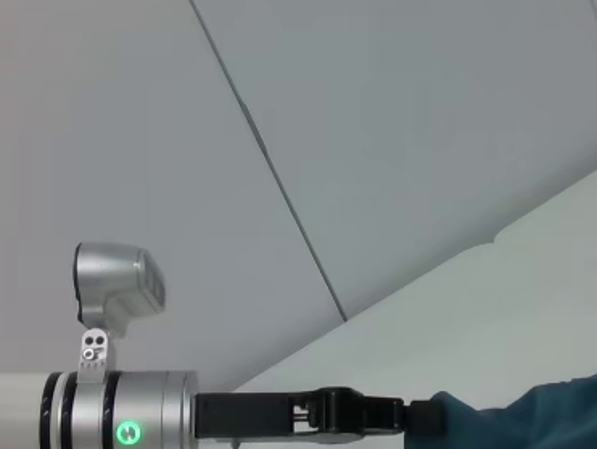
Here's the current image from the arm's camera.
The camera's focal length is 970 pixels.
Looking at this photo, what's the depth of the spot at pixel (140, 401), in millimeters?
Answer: 549
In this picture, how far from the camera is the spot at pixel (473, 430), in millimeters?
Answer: 582
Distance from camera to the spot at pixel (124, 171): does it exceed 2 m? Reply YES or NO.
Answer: NO
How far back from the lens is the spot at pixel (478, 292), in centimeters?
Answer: 84.7
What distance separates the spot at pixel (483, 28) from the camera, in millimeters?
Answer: 951
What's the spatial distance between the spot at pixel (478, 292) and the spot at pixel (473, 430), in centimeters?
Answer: 27.7
